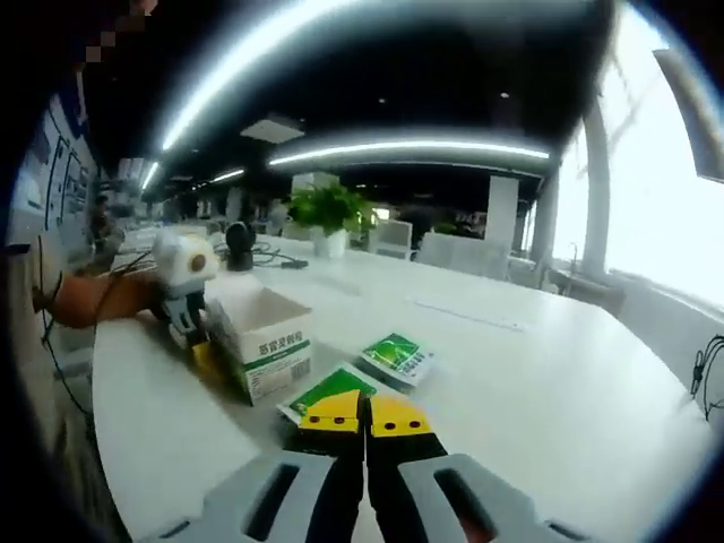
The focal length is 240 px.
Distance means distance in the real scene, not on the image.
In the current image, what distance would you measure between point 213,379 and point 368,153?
15.180 ft

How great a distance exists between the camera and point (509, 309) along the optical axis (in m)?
0.547

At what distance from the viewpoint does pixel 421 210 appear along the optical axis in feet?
14.757

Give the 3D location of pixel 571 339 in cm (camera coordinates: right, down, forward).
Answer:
(41.8, 13.0, 36.5)

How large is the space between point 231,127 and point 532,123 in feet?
15.051

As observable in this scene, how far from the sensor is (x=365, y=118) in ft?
9.811

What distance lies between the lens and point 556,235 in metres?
2.974

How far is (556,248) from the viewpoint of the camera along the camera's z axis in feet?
9.665

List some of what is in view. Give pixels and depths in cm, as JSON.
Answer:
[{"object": "table", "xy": [544, 375], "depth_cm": 25.2}, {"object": "potted plant", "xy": [328, 208], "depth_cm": 88.8}]

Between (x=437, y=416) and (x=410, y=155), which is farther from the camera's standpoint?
(x=410, y=155)

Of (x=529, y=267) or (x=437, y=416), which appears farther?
(x=529, y=267)

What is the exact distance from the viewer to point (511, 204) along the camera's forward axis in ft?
12.606

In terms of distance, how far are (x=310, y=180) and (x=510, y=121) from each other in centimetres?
410.4

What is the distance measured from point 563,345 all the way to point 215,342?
0.543m

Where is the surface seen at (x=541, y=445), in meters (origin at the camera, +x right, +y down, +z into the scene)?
(0.151, 0.151, 0.136)

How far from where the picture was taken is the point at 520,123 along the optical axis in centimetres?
226.9

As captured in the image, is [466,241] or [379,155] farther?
[379,155]

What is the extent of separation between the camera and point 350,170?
478.6 cm
